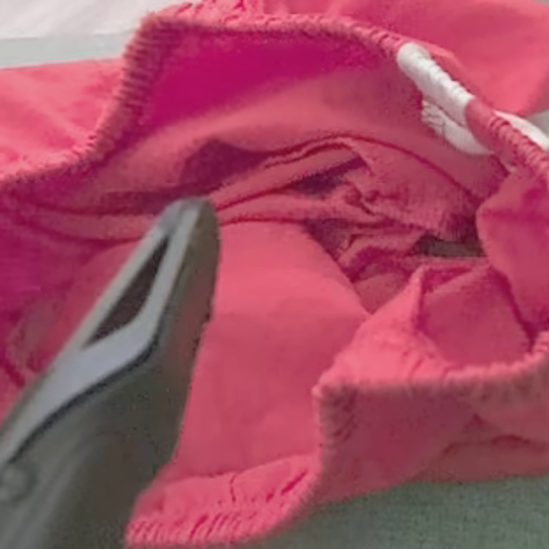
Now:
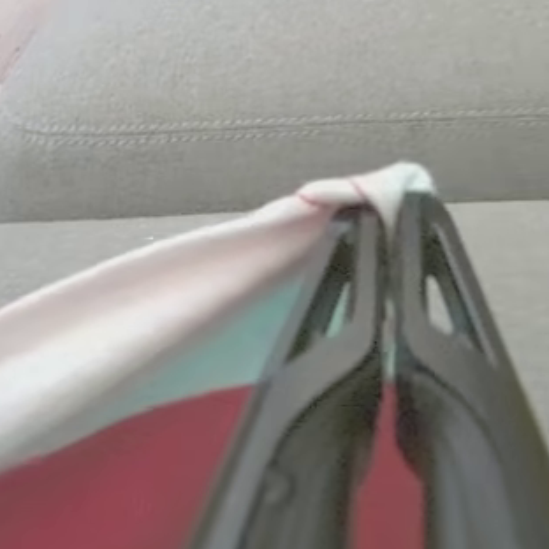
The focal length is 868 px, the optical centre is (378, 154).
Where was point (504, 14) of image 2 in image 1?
out of view
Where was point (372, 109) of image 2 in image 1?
out of view
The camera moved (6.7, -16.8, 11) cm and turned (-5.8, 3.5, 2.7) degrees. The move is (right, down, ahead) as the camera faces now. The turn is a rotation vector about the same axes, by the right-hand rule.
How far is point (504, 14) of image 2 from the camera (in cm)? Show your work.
Match in image 1: out of view, so can't triangulate
Depth ≈ 54.2 cm
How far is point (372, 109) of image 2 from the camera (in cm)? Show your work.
Match in image 1: out of view, so can't triangulate
Depth ≈ 50.9 cm
